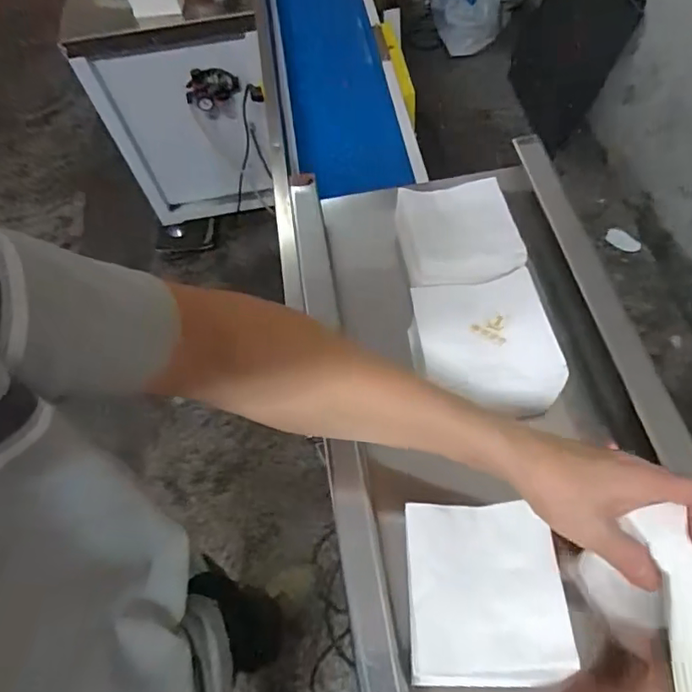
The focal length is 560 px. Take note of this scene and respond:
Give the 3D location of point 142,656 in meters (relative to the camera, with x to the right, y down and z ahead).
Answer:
(-0.138, 0.211, 0.401)

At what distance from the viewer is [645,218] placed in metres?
1.669

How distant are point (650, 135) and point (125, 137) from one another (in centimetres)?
154.9

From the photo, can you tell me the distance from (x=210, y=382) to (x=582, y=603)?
0.412 m

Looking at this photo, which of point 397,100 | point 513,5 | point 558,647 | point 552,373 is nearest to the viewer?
point 558,647

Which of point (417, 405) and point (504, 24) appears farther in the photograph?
point (504, 24)

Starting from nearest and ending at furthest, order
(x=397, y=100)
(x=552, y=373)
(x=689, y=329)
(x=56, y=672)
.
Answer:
(x=56, y=672) → (x=552, y=373) → (x=397, y=100) → (x=689, y=329)

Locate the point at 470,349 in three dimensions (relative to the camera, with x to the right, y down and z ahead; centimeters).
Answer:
(11.2, 0.3, 49.9)

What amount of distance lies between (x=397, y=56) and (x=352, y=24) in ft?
0.533

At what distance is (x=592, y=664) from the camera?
0.502 m

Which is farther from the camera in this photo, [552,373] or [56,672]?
[552,373]

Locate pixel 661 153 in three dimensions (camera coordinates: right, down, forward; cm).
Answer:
(94.6, -57.8, 160.1)

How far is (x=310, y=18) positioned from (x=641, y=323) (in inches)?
49.96

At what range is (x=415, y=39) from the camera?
8.033 ft

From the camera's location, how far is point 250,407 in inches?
15.57

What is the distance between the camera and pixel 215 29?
1.344 meters

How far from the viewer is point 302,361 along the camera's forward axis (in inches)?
14.74

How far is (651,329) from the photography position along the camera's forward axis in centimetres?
160.2

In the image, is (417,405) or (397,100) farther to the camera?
(397,100)

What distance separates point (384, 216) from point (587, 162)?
1411 millimetres

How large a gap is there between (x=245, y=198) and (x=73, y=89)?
1.756ft

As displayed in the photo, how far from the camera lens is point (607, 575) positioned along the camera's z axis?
42.8 cm

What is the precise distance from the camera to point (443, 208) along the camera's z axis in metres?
0.583
